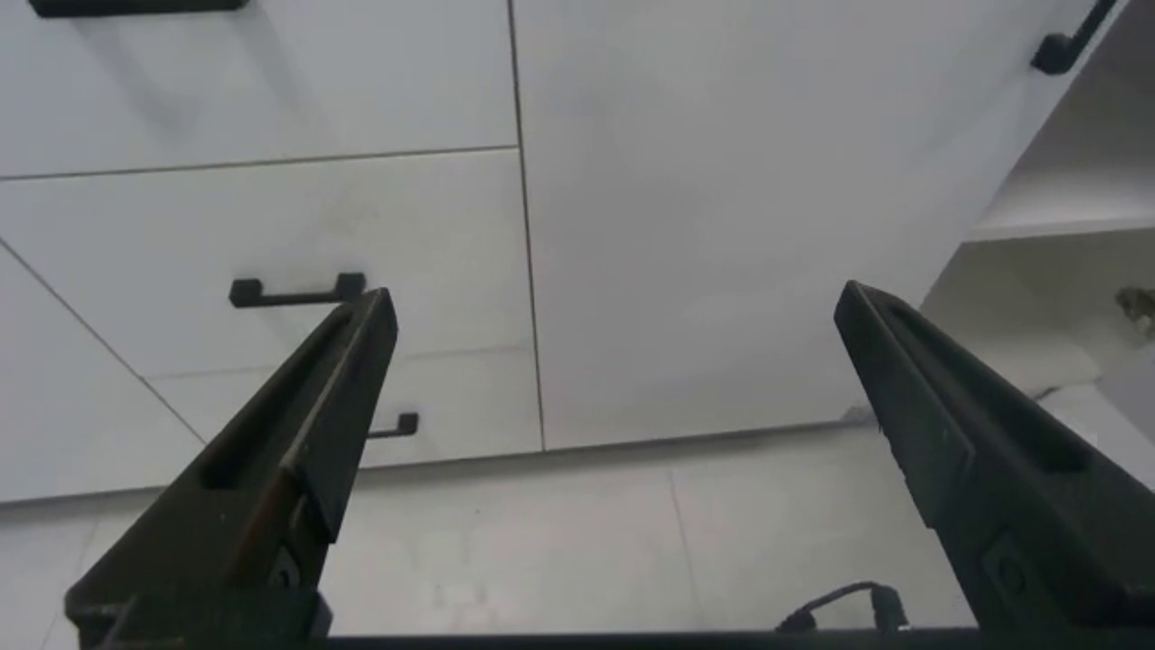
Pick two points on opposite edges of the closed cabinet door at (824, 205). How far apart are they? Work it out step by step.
Physical size ≈ 39.8 cm
Edge pixels: (532, 224), (995, 194)
Apparent size = √((995 − 532)² + (224 − 194)²) = 464 px
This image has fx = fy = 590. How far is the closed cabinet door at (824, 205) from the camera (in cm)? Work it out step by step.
Distance = focal length × physical size / apparent size = 590 × 39.8 / 464 = 50.6 cm
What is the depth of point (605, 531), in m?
0.80
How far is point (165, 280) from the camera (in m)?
0.47
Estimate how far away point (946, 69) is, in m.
0.41
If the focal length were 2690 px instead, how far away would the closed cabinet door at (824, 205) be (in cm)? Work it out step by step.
Distance = focal length × physical size / apparent size = 2690 × 39.8 / 464 = 230.7 cm
